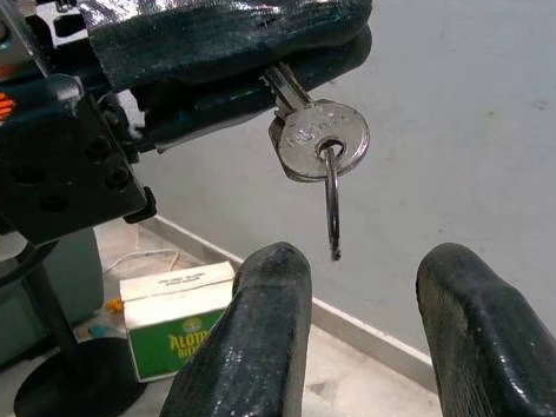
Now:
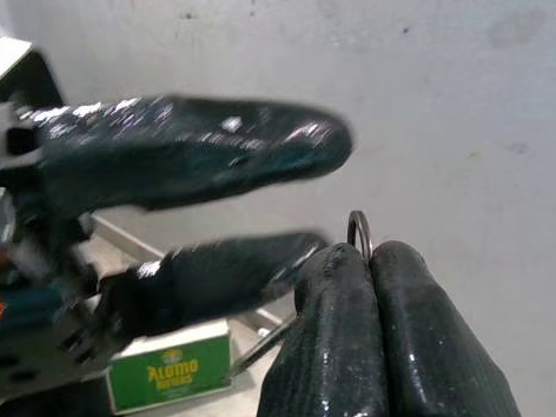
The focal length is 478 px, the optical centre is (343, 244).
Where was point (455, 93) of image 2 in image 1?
[471, 49]
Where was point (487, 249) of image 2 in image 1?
[505, 210]
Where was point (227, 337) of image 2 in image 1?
hidden
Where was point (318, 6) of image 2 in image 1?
out of view
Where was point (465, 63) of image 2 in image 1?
[482, 16]
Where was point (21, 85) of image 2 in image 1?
moved
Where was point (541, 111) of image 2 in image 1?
out of view
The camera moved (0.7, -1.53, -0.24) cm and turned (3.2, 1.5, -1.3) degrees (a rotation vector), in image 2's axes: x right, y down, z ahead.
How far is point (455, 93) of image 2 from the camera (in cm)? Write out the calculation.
In image 1: (471, 49)
Lens distortion: small
With the camera's turn undone = (471, 49) rotated by (-3.2, -1.5, 1.3) degrees = (459, 83)
Disparity in y = 83 - 93 = -10 px
Pixels from centre = 83 - 244 = -161 px
Depth = (focal length * move down - pixels from centre * move ahead) / disparity = (478 * (-1.53) - (-161) * (-0.24)) / (-10) = (-731.34 - 38.64) / (-10) = -769.98 / (-10) = 77.0 cm
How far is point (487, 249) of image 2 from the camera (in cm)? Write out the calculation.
In image 1: (505, 210)
Lens distortion: small
With the camera's turn undone = (505, 210) rotated by (-3.2, -1.5, 1.3) degrees = (491, 240)
Disparity in y = 240 - 249 = -9 px, too small to triangulate
Depth ≈ 81.8 cm
